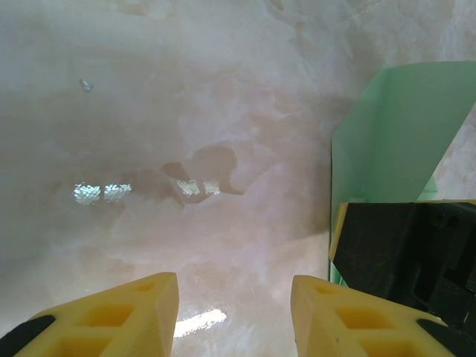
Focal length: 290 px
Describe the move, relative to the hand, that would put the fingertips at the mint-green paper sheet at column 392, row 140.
Right 11.6 centimeters; up 0.4 centimeters; forward 13.7 centimeters.
